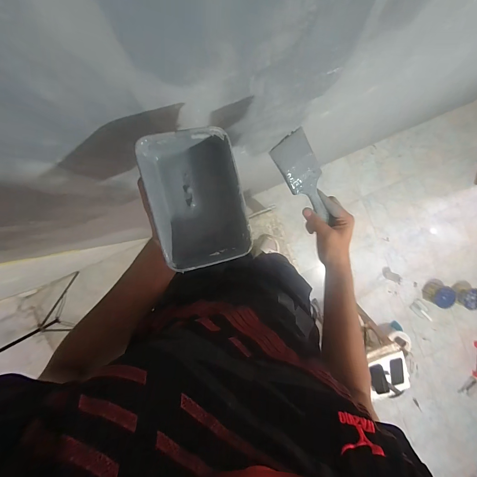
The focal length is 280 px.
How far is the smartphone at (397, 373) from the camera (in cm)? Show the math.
Edges: (395, 358), (398, 385)
Actual size across the line of sight: about 16.2 cm
Size in pixels = sqrt((398 - 395)^2 + (385 - 358)^2) = 27 px
Distance from the camera = focal length * actual size / size in pixels = 280 * 16.2 / 27 = 168.0 cm
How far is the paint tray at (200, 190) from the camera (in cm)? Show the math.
Edges: (179, 130), (213, 265)
Actual size across the line of sight: about 19.0 cm
Size in pixels = sqrt((213 - 179)^2 + (265 - 130)^2) = 139 px
Distance from the camera = focal length * actual size / size in pixels = 280 * 19.0 / 139 = 38.3 cm
